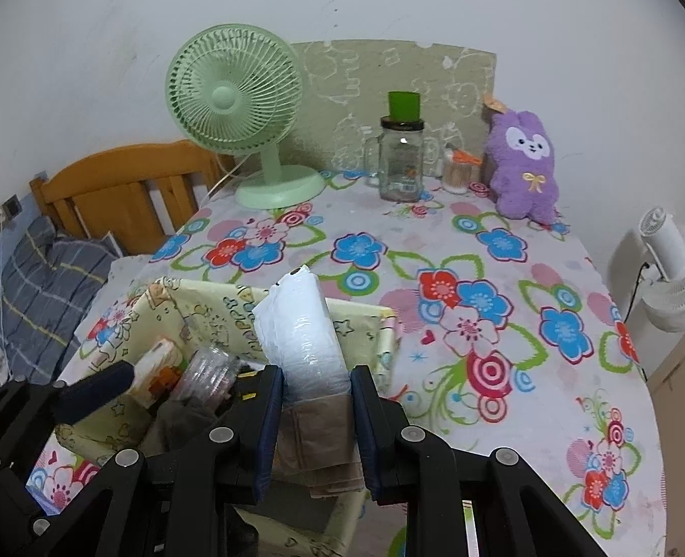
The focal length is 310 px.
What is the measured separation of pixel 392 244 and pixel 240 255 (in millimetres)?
212

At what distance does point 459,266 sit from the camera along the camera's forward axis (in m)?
0.385

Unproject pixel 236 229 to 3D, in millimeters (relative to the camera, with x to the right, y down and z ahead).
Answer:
(-168, -81, 478)

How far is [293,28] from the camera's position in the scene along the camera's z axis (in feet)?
1.499

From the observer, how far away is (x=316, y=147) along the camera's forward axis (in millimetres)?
626

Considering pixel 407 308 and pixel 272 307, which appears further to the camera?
pixel 407 308

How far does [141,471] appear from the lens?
0.178ft

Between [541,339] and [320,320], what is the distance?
0.284 metres

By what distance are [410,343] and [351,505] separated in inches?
7.86

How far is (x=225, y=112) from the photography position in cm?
37.5

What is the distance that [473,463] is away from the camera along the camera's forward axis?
0.070m

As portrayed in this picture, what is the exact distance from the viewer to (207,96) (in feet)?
1.167

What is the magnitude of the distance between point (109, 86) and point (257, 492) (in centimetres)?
94.2

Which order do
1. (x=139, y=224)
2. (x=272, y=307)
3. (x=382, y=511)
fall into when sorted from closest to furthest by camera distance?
(x=272, y=307)
(x=382, y=511)
(x=139, y=224)

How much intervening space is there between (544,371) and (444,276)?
6.54 inches

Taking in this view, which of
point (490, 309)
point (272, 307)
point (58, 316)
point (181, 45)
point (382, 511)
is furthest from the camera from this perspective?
point (58, 316)

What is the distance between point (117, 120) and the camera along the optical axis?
601 millimetres

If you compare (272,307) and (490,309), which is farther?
(490,309)

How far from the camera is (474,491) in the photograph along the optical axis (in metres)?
0.064

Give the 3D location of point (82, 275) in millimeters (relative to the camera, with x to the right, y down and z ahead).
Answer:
(-746, -20, 671)

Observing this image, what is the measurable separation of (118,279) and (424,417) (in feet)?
2.129

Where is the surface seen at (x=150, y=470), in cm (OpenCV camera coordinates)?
(-4.9, 5.0, 5.8)

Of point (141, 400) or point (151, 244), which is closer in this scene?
point (141, 400)
